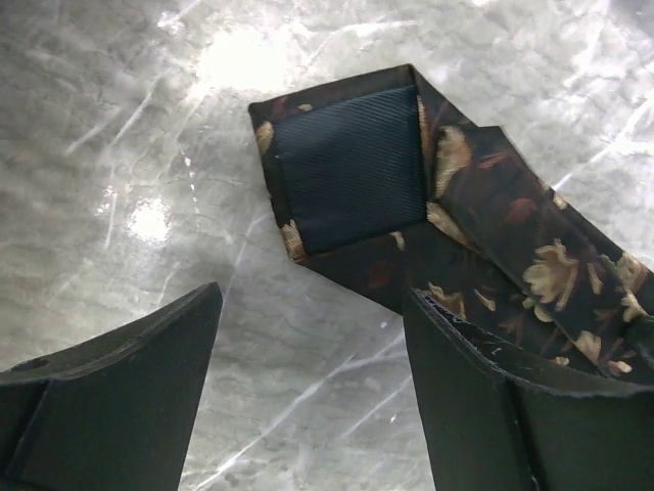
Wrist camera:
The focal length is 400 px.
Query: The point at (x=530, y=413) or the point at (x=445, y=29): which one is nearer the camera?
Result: the point at (x=530, y=413)
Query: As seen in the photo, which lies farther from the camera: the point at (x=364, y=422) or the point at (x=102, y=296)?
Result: the point at (x=364, y=422)
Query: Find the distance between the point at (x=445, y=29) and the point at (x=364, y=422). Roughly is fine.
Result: about 0.17 meters
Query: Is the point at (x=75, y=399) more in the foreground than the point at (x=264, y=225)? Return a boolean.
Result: true
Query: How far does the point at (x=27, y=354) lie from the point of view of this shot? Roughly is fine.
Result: about 0.15 meters
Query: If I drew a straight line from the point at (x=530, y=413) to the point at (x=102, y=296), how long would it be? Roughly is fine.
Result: about 0.15 meters
